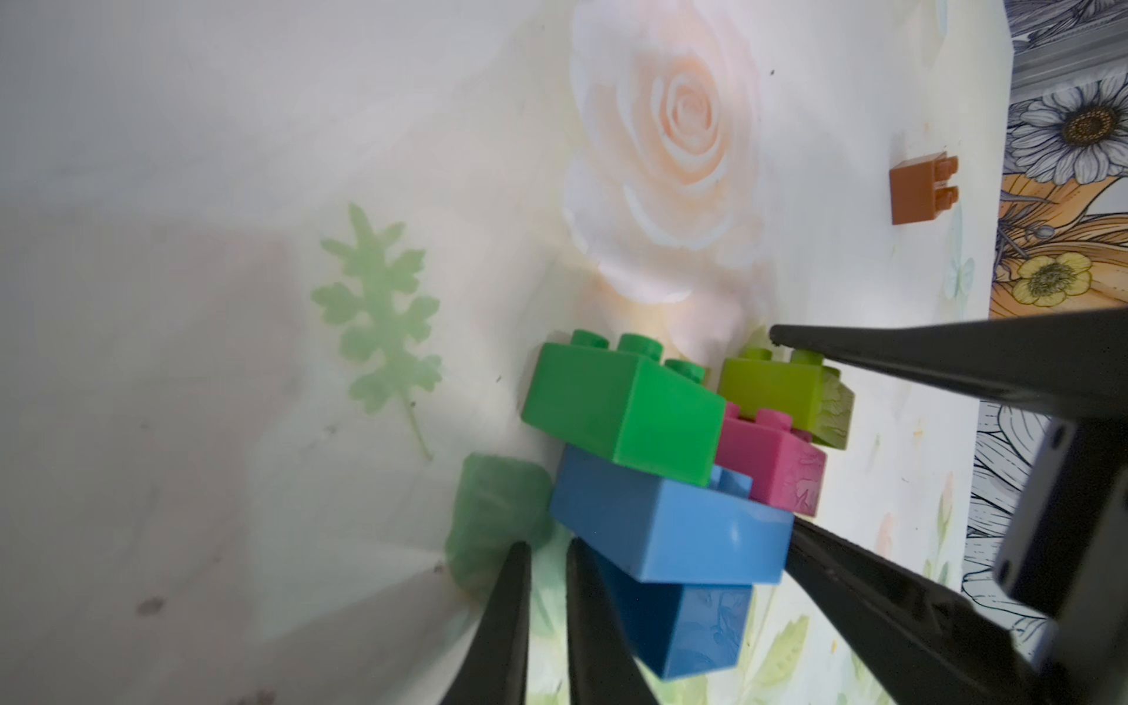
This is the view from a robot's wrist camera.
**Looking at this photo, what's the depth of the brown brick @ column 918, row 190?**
approximately 236 millimeters

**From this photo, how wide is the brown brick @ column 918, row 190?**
approximately 41 millimeters

